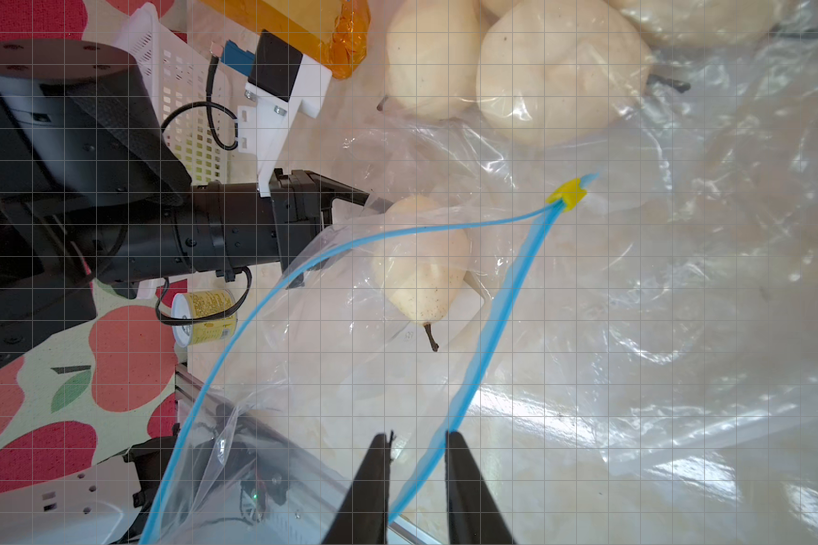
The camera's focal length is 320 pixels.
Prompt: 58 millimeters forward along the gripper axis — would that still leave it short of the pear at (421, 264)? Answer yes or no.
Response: yes

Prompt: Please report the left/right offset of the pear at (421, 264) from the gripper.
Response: 4 millimeters to the right

